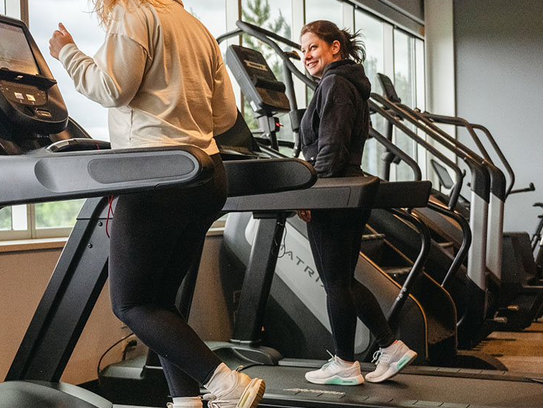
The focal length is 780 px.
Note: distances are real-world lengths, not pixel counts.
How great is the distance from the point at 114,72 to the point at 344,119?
3.95ft

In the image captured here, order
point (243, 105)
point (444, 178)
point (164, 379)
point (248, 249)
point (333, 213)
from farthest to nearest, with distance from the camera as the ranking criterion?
point (444, 178) → point (243, 105) → point (248, 249) → point (164, 379) → point (333, 213)

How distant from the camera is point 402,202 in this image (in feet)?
10.1

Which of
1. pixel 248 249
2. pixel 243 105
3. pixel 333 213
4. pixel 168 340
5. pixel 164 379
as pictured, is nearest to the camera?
pixel 168 340

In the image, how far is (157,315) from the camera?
201 cm

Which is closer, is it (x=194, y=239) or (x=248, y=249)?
(x=194, y=239)

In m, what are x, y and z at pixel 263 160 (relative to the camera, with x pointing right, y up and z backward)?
(-0.02, 0.13, -2.27)

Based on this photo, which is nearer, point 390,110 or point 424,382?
point 424,382

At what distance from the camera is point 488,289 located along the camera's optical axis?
4674 mm

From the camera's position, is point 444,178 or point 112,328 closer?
point 112,328

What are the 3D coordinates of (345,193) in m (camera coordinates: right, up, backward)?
(0.25, 0.04, -2.66)

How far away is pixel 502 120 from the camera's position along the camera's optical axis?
906 centimetres

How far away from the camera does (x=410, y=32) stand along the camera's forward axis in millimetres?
8984

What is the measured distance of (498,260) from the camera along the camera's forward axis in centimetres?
474

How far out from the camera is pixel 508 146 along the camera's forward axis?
9027mm

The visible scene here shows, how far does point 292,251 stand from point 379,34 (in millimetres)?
4971

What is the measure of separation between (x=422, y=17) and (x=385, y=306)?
6376 millimetres

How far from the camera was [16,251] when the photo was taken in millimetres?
3341

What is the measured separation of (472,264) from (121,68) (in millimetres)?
2982

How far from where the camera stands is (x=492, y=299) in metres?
4.69

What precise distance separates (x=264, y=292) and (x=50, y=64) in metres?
1.55

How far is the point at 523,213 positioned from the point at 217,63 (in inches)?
289

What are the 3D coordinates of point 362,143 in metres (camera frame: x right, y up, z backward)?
(0.36, 0.23, -3.05)
